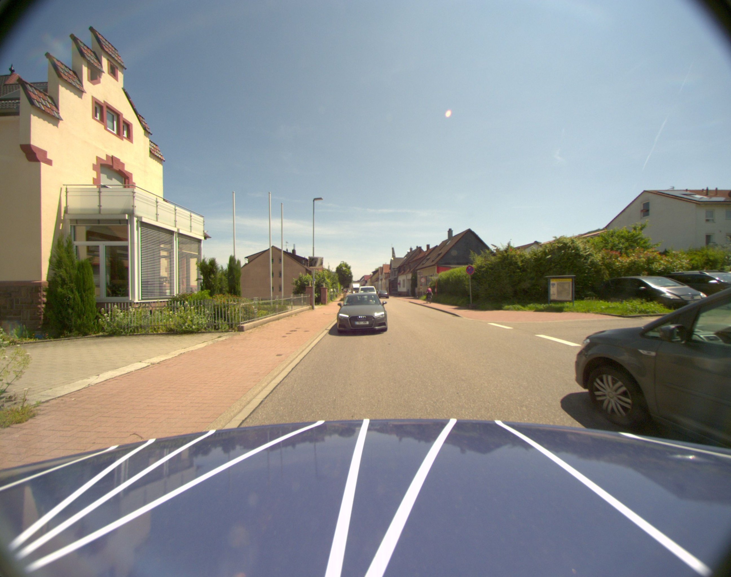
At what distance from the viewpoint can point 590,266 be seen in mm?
14745

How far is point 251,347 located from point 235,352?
0.59 metres

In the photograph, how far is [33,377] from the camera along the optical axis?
499cm

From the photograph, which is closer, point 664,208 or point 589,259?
point 589,259

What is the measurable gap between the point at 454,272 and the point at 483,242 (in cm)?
1455

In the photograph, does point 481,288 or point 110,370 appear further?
point 481,288

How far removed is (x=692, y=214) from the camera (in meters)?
29.6

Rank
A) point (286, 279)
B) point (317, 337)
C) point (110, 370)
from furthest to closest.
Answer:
point (286, 279), point (317, 337), point (110, 370)

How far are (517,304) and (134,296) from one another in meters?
19.3

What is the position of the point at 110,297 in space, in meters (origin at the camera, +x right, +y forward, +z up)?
(-10.93, 10.95, -0.25)

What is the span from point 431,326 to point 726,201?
145 ft

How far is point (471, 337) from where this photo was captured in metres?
8.30

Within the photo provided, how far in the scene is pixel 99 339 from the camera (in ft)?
29.6

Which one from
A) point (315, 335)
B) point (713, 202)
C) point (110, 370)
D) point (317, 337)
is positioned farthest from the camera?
point (713, 202)

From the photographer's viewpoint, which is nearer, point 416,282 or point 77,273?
point 77,273

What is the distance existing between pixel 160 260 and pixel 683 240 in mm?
50564

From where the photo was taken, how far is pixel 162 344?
7.76m

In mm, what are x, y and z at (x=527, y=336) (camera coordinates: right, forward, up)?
(5231, 8361, -1474)

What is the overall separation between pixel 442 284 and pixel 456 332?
17705 millimetres

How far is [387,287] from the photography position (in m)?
75.3

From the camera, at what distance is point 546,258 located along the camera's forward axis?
14960 mm

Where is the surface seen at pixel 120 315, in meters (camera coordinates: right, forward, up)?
(-8.69, 9.05, -0.87)

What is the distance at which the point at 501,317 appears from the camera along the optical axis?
43.6 feet
